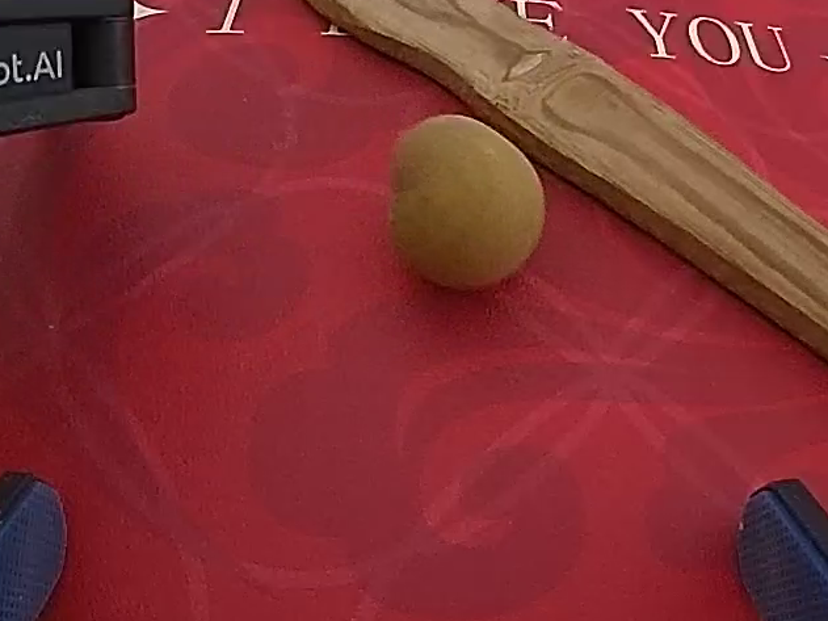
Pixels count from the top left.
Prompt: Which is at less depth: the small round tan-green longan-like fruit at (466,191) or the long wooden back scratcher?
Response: small round tan-green longan-like fruit

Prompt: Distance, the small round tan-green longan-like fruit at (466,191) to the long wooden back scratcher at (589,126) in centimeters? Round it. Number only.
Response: 4

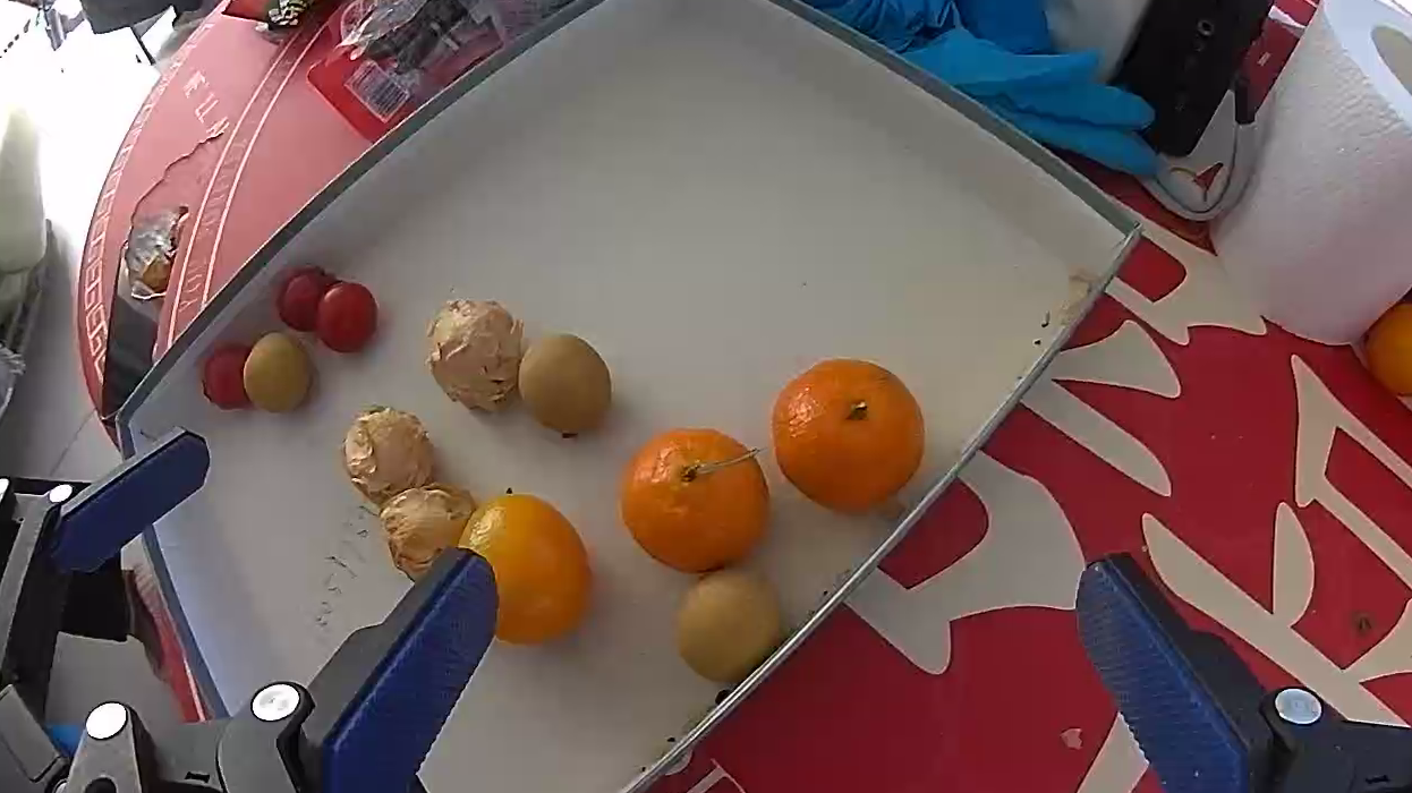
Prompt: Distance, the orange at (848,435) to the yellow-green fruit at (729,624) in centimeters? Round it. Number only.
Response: 5

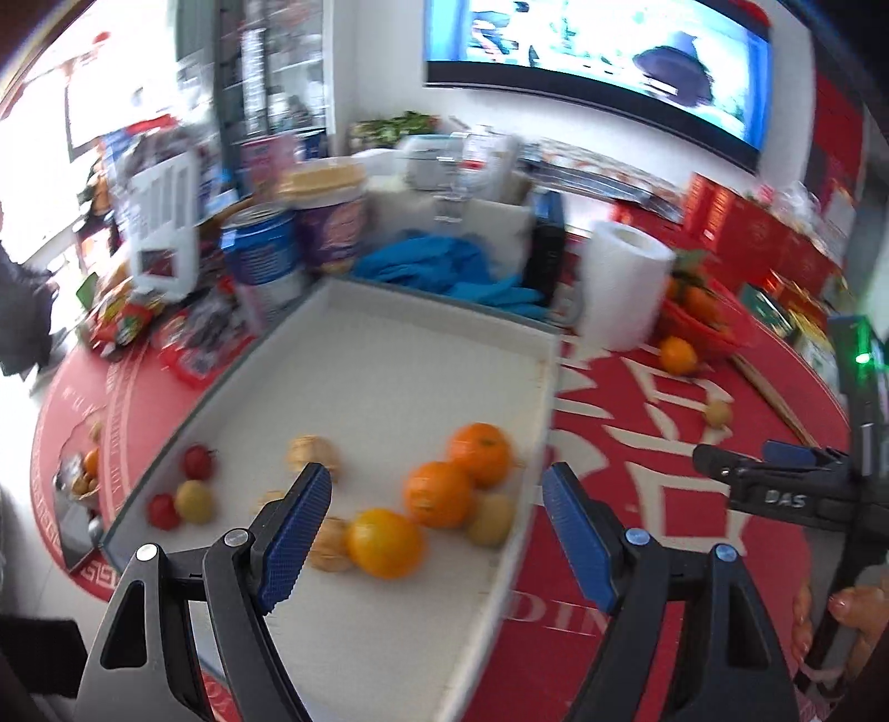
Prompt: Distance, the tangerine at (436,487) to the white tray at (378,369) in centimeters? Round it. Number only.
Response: 12

